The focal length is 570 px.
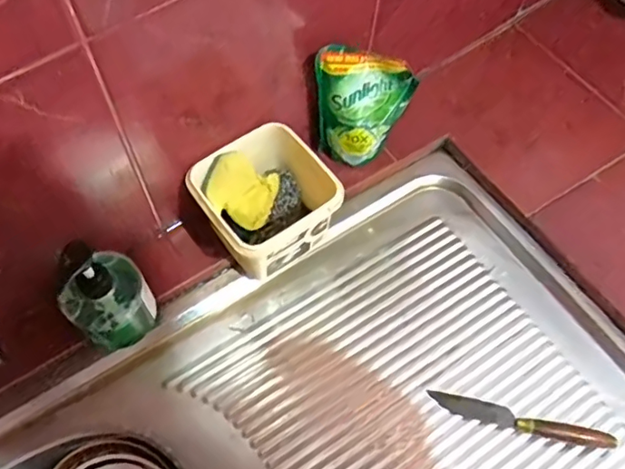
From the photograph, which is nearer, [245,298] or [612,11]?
[245,298]

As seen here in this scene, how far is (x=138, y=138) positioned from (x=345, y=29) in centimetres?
25.0

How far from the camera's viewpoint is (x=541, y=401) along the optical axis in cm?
61.0

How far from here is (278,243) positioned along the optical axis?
58.8cm

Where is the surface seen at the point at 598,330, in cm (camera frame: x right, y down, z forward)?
(31.8, 10.8, 64.7)

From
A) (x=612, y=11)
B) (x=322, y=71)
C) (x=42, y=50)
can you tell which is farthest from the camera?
(x=612, y=11)

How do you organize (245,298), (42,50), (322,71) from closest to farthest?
1. (42,50)
2. (322,71)
3. (245,298)

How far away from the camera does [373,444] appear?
59.0cm

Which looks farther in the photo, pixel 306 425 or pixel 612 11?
pixel 612 11

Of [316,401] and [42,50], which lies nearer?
[42,50]

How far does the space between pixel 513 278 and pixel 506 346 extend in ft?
0.27

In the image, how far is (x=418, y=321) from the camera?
669 mm

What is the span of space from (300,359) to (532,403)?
0.25m

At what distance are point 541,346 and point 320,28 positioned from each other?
0.43 meters

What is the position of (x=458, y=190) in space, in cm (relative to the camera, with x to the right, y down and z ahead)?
(18.5, -5.7, 73.0)

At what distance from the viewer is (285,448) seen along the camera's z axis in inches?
22.92

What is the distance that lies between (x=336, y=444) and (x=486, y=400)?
0.17 metres

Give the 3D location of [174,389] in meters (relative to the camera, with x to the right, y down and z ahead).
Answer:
(-0.151, 0.169, 0.609)

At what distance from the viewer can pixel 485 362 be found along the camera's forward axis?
2.083 ft

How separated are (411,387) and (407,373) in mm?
16

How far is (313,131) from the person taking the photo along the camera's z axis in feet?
2.29

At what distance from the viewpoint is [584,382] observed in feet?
2.03

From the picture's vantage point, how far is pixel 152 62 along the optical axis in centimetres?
47.3
